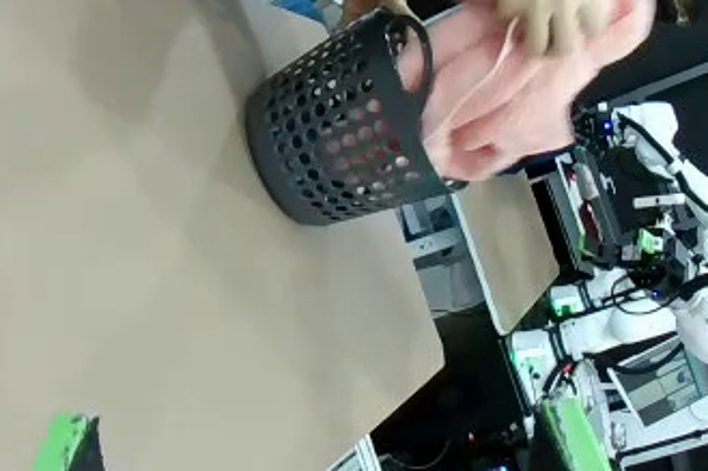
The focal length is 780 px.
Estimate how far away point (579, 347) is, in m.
2.094
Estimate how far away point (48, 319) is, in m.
0.543
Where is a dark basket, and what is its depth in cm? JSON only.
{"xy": [334, 132], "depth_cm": 83.3}
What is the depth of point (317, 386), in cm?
85.4
